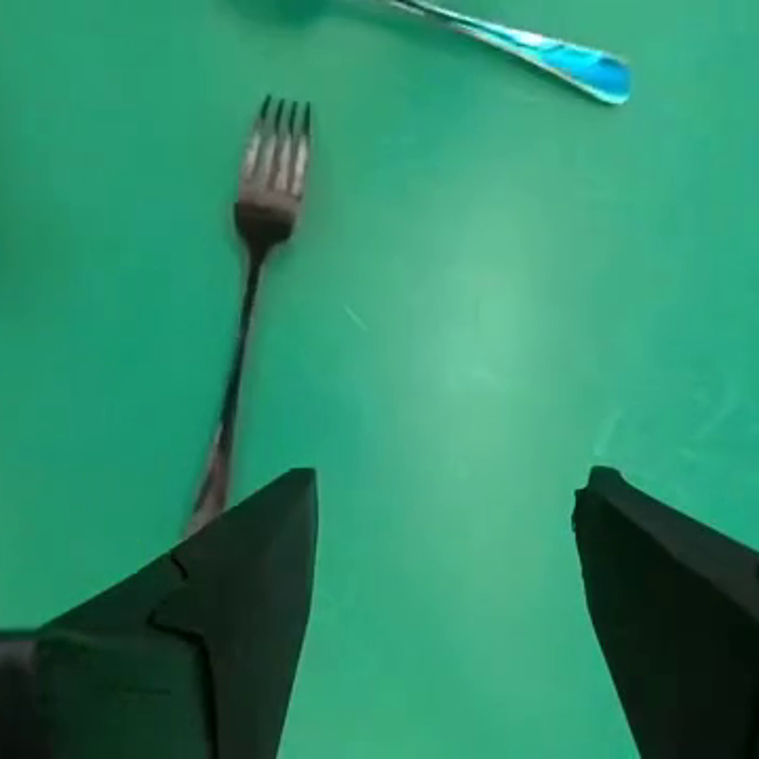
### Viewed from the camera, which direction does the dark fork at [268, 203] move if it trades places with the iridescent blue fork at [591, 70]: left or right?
Right

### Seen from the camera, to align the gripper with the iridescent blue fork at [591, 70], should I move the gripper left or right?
Right

